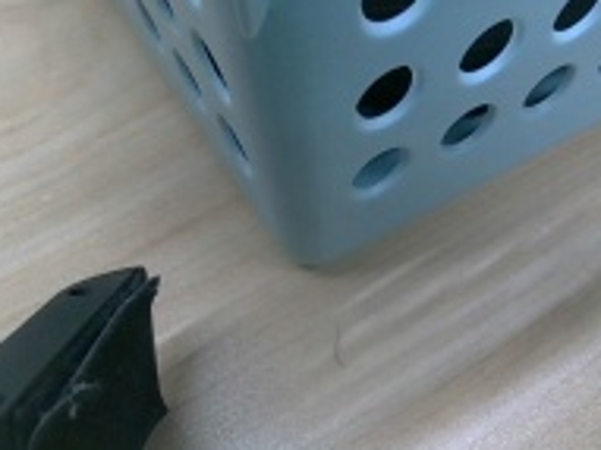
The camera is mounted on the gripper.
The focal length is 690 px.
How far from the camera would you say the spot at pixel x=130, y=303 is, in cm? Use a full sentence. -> From the viewpoint of this photo, the spot at pixel x=130, y=303 is 8.4 centimeters away.
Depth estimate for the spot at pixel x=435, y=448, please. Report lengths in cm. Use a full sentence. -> Relative to the camera, the spot at pixel x=435, y=448 sits at a depth of 9.7 centimeters.
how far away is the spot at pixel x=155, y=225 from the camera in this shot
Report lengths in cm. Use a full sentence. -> In this image, the depth of the spot at pixel x=155, y=225 is roughly 12.0 centimeters.
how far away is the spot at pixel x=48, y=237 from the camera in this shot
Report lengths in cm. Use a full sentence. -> From the viewpoint of this photo, the spot at pixel x=48, y=237 is 12.0 centimeters away.
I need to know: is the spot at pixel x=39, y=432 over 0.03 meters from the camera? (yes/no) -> Yes
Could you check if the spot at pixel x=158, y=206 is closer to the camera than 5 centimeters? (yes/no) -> No
